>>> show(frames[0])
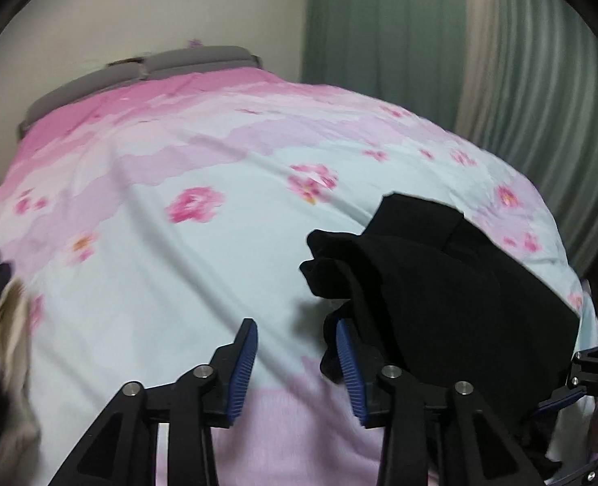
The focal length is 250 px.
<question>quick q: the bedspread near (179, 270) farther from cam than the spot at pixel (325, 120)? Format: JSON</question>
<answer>{"value": false}</answer>
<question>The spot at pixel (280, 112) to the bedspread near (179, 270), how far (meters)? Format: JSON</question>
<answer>{"value_m": 0.482}</answer>
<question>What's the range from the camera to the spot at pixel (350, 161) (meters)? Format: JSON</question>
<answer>{"value_m": 0.376}</answer>
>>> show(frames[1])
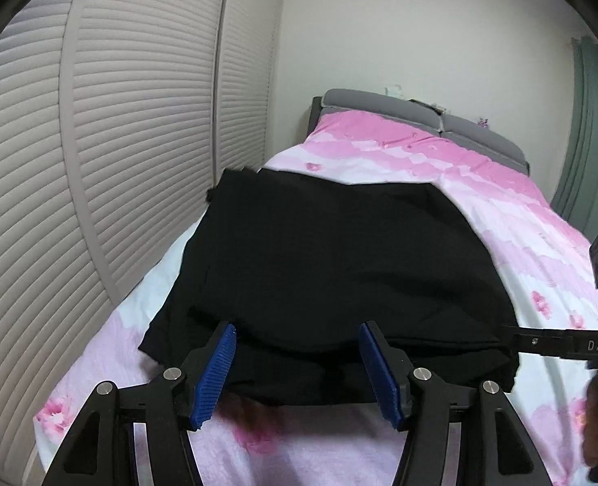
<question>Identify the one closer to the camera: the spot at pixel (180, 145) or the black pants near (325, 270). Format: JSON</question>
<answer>{"value": "black pants near (325, 270)"}</answer>
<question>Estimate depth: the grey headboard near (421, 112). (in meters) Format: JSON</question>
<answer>{"value_m": 1.513}</answer>
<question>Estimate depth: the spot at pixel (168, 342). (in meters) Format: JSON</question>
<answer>{"value_m": 0.131}</answer>
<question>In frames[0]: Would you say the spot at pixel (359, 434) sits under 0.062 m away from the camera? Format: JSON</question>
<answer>{"value": false}</answer>
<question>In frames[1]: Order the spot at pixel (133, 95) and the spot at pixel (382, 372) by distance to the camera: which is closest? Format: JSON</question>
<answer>{"value": "spot at pixel (382, 372)"}</answer>
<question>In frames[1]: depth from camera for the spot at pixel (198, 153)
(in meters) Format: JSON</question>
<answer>{"value_m": 1.160}</answer>
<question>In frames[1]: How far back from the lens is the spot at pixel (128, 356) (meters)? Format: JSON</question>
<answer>{"value_m": 0.151}</answer>
